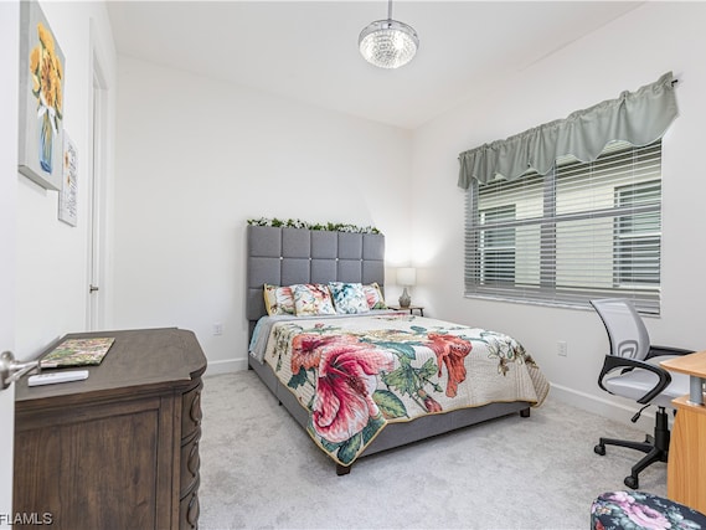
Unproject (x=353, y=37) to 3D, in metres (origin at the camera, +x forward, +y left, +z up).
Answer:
(2.98, 0.00, 1.84)

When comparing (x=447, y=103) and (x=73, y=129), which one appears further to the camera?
(x=447, y=103)

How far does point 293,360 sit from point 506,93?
10.3 ft

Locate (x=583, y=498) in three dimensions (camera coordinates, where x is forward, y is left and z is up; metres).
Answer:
(1.72, -1.11, -1.12)

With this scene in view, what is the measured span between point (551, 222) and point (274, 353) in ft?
8.53

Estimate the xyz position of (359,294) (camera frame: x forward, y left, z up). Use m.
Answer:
(3.86, -0.07, -0.31)

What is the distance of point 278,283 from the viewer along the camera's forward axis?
12.7 ft

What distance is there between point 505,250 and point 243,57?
3023 millimetres

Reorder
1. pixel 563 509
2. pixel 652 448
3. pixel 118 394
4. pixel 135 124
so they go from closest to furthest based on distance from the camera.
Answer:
pixel 118 394, pixel 563 509, pixel 652 448, pixel 135 124

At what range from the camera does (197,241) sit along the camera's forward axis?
12.0ft

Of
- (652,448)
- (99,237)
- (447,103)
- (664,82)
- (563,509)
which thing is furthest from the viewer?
(447,103)

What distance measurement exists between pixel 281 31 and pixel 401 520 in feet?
11.0

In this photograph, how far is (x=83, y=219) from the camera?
2.07 m

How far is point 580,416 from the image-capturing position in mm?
2680

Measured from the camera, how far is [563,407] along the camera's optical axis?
285 cm

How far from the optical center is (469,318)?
3.85m

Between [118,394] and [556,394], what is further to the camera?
[556,394]

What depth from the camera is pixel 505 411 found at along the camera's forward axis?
2.54 m

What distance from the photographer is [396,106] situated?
4178mm

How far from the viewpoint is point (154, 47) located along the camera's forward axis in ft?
10.6

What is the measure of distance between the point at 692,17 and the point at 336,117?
3185mm

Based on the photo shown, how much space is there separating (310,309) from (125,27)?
2.75 metres

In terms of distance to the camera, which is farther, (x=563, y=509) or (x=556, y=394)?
(x=556, y=394)
